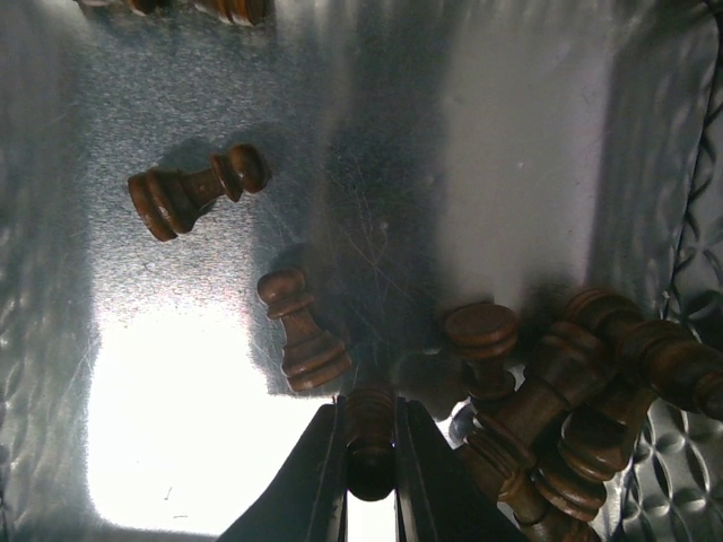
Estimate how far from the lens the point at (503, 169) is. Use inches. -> 4.1 in
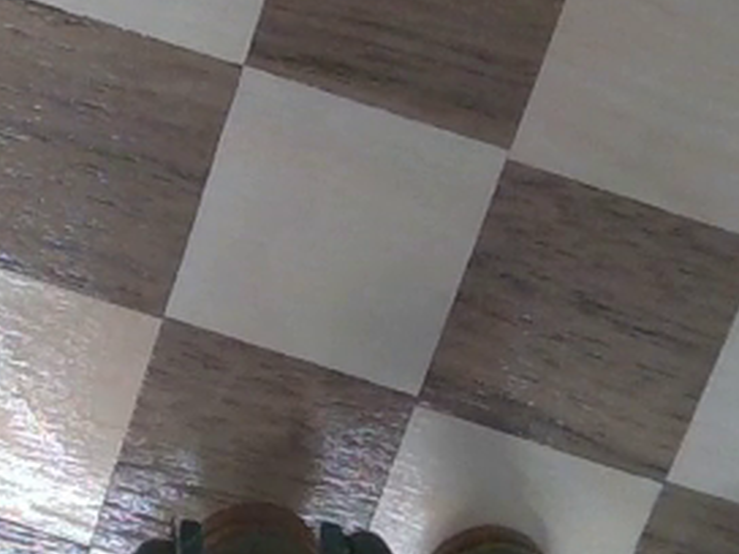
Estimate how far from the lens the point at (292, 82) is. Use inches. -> 4.5 in
